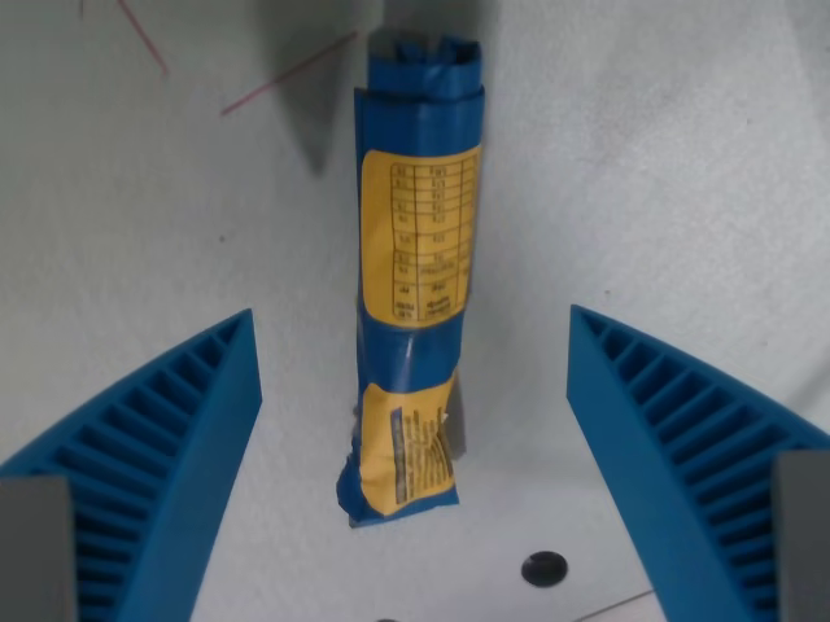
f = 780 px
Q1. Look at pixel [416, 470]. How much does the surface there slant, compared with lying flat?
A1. Around 17 deg.

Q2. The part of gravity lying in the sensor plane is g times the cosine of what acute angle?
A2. Around 64 deg.

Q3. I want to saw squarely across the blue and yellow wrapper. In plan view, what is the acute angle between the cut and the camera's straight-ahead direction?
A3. Around 89 deg.

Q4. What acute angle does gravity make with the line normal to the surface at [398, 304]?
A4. Around 21 deg.

